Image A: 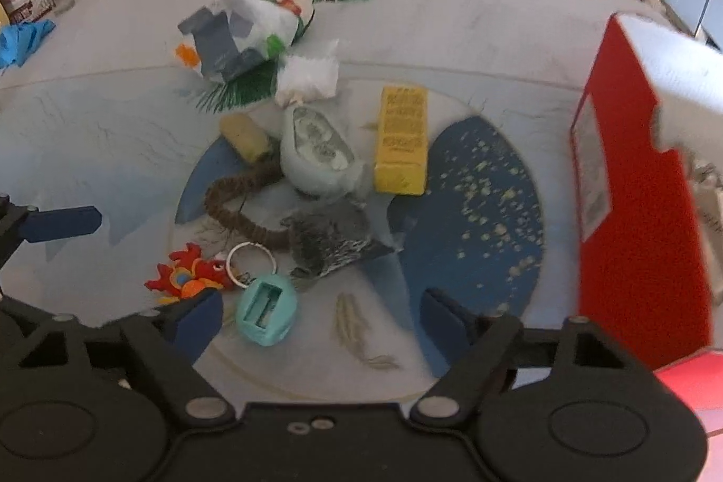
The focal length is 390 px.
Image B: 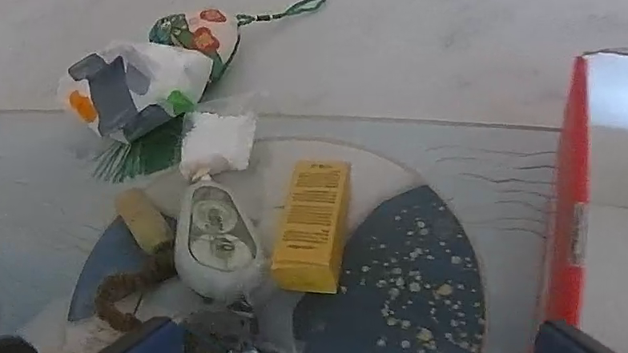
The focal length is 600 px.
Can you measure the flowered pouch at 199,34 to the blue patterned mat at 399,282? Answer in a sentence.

Going straight from the flowered pouch at 199,34 to the blue patterned mat at 399,282 covers 10 inches.

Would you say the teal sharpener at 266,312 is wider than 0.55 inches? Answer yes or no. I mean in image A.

yes

